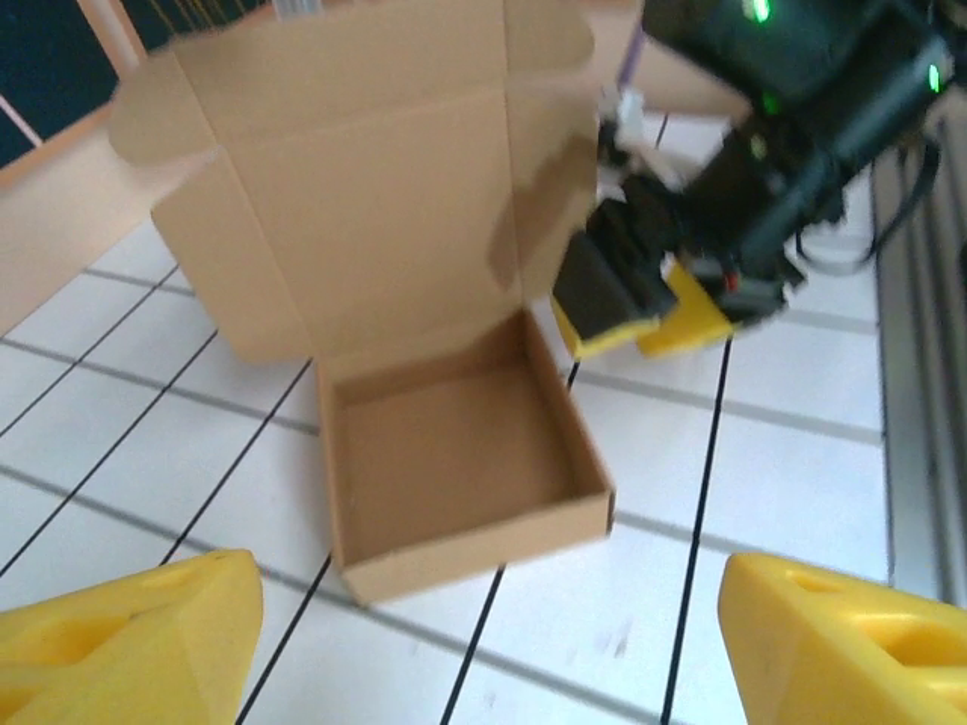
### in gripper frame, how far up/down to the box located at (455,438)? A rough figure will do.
down by 15cm

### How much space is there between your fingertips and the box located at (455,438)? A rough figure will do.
about 31cm

